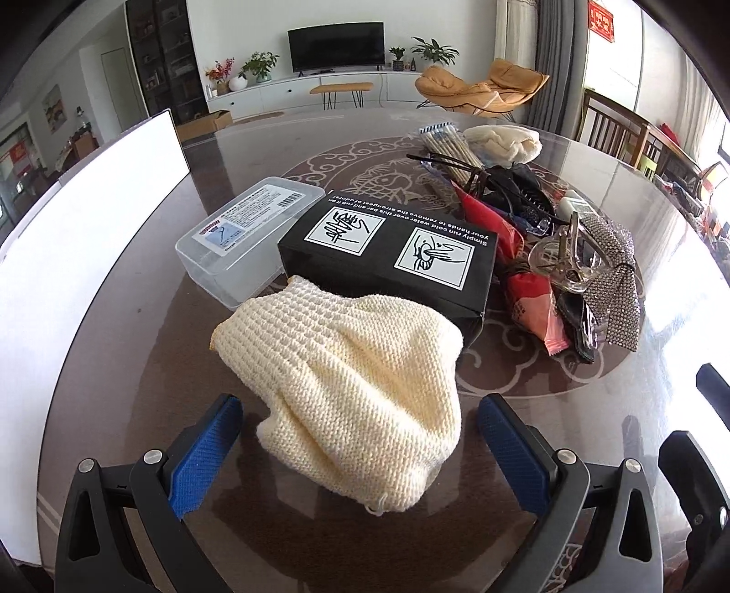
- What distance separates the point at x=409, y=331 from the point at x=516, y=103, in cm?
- The straight-line distance between the point at x=409, y=331 and the point at x=516, y=103 is 217.0 centimeters.
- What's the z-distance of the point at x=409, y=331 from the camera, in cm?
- The point at x=409, y=331 appears at a camera distance of 9.3 centimeters.
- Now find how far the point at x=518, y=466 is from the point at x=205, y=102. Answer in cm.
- The distance from the point at x=205, y=102 to the point at x=518, y=466 is 347.0 centimeters.
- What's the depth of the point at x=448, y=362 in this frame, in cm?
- Relative to the camera, the point at x=448, y=362 sits at a depth of 8.8 centimeters.
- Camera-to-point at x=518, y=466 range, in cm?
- Along the camera's viewing axis, the point at x=518, y=466 is 7.1 centimeters out.
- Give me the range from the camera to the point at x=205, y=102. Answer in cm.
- The distance between the lens and the point at x=205, y=102 is 202.3 centimeters.
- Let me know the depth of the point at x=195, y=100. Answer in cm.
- Along the camera's viewing axis, the point at x=195, y=100 is 197.8 centimeters out.
